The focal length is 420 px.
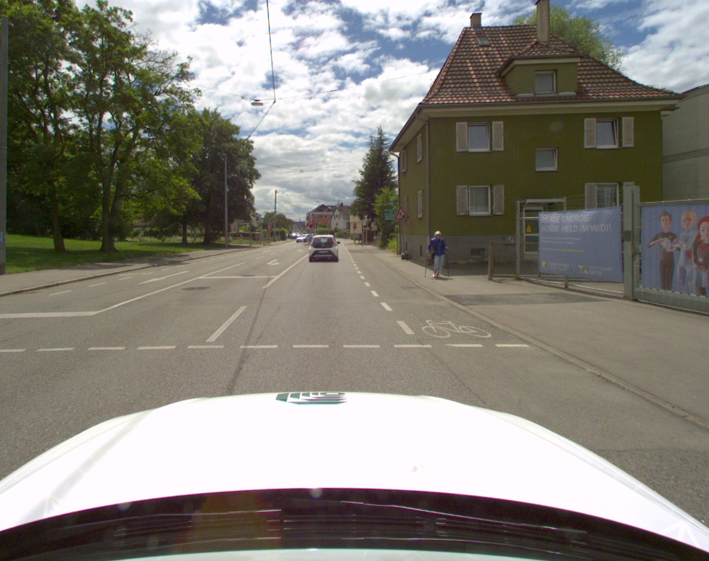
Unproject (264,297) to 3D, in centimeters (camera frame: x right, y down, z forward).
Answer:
(-223, 41, 1015)

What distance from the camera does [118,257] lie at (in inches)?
949

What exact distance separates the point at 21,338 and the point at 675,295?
11.6 m

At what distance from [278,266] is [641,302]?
1386 cm

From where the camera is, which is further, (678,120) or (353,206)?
(353,206)

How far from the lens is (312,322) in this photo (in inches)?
295

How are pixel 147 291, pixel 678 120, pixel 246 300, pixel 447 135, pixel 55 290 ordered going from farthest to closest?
pixel 678 120, pixel 447 135, pixel 55 290, pixel 147 291, pixel 246 300

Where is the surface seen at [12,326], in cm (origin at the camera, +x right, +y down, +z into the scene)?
(-616, 84, 707)

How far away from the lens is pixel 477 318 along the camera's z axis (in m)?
8.10

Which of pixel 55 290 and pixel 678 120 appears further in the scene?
pixel 678 120

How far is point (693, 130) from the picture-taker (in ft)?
96.4

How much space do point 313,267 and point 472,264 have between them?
692cm

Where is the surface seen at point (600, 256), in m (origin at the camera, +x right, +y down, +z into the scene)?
(5.57, -0.60, 10.51)

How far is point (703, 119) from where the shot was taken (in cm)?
2865

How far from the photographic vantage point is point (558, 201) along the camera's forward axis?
59.9 feet

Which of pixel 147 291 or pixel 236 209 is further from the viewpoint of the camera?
pixel 236 209

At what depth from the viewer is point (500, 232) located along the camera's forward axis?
1920 centimetres

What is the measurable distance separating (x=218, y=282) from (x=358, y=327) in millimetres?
7620

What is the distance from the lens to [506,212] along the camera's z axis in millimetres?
19080

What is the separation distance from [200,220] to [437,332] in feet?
143

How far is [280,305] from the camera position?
29.8ft

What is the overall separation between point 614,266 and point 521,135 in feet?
34.3

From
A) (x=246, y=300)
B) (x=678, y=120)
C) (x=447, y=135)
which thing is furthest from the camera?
(x=678, y=120)
